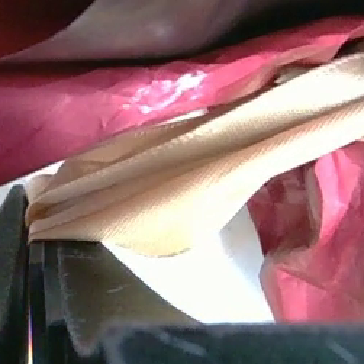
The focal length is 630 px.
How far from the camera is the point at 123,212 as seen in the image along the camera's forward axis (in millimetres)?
100

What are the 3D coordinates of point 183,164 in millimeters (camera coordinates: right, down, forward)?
(0, -3, 100)

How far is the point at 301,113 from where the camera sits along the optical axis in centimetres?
10.1

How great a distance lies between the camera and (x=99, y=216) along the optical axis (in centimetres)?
10.1

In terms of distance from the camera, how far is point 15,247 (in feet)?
0.33

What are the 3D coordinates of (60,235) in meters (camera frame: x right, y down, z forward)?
(-0.020, 0.009, 0.104)

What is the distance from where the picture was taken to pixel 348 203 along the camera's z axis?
0.13 metres

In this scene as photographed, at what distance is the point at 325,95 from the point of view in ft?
0.33

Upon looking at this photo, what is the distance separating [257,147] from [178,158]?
12mm

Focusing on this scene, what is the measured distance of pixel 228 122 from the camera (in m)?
0.10

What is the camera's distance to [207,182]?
0.324 ft

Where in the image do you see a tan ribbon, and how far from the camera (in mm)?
[286, 109], 100 mm
